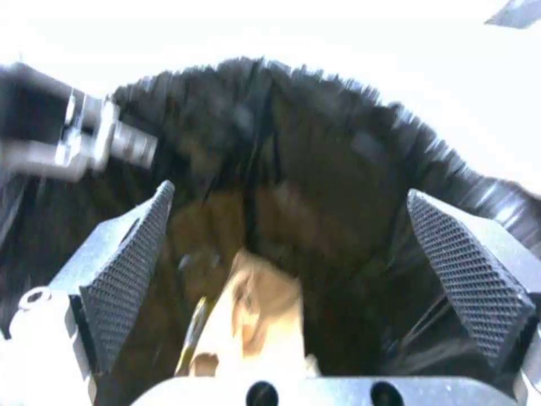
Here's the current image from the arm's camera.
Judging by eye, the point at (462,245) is 9 cm from the camera.
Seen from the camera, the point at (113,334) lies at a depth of 8 cm.
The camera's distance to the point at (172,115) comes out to 19 cm.
